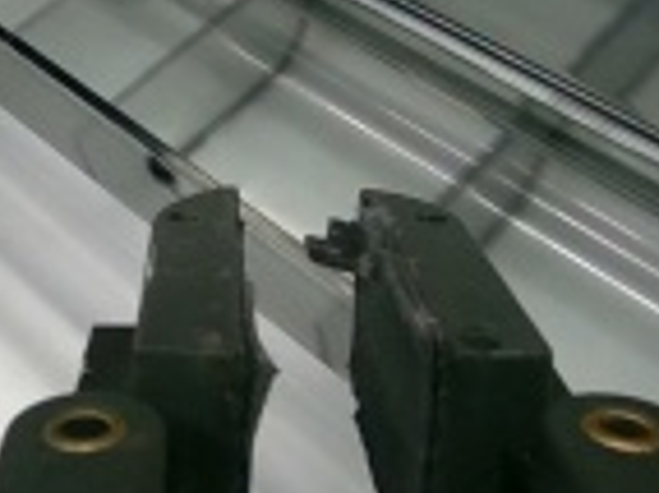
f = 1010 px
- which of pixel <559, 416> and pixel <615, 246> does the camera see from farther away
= pixel <615, 246>
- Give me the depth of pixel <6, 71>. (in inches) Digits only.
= 7.0
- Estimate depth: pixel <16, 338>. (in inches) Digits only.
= 7.2
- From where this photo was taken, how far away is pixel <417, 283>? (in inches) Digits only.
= 3.4
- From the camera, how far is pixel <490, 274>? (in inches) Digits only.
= 3.5
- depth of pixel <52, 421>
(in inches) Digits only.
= 2.7
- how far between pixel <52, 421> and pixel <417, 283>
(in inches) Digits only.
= 1.3
